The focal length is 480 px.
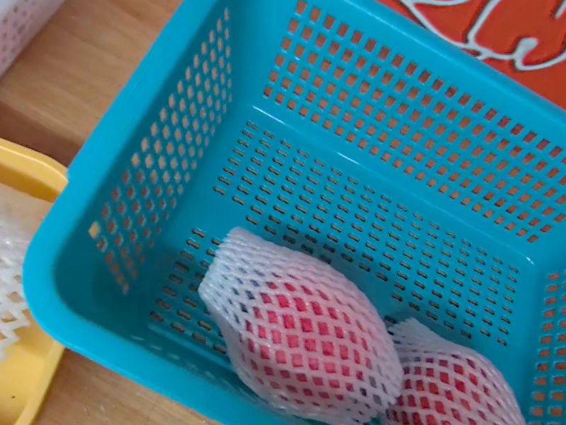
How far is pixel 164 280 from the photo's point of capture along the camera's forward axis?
0.313 m

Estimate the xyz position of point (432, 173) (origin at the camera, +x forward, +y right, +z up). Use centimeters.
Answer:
(38.2, 11.7, 2.7)

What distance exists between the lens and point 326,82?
36.0 centimetres

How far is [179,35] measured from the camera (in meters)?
0.271

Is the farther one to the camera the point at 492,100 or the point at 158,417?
the point at 492,100

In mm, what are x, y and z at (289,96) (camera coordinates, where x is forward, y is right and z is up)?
(376, 4, 82)

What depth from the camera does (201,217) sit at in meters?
0.341

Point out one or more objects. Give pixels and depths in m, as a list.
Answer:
- blue basket (412,84): 0.340 m

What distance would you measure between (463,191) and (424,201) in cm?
3.0

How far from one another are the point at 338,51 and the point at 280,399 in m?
0.221

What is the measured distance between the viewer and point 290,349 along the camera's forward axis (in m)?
0.246

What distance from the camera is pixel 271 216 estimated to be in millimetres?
356

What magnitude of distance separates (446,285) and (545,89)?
23.0 cm

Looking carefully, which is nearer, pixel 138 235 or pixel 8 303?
pixel 8 303

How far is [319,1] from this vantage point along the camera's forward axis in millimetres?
321

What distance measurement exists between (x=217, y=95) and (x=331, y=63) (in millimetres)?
85

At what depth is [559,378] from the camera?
13.11 inches

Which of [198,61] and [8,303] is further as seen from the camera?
[198,61]
